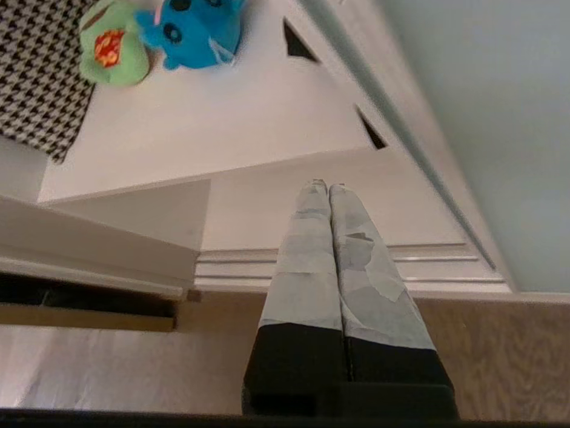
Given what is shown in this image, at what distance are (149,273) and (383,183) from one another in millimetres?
622

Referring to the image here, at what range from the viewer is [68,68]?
2.303 feet

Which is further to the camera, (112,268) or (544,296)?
(112,268)

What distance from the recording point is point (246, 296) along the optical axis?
3.590 ft

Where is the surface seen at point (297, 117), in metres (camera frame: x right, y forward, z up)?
(0.016, 0.479, 0.118)

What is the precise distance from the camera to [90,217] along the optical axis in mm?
865

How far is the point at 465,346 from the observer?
2.567ft

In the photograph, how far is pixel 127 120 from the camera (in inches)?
26.34

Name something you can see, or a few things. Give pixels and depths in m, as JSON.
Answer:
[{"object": "blue plush", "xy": [197, 28], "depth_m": 0.504}, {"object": "frog", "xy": [112, 49], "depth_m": 0.627}]

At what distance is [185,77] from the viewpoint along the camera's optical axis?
0.61 m

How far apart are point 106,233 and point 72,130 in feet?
0.86

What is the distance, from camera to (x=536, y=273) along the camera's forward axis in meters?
0.52

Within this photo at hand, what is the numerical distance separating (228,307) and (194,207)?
0.30 meters

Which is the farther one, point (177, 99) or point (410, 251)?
point (410, 251)

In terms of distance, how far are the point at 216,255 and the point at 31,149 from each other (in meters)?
0.52

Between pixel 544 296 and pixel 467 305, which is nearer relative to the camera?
pixel 544 296

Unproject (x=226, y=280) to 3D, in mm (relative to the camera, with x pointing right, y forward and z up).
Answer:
(-159, 1062, -183)

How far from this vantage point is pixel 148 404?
1.17 metres
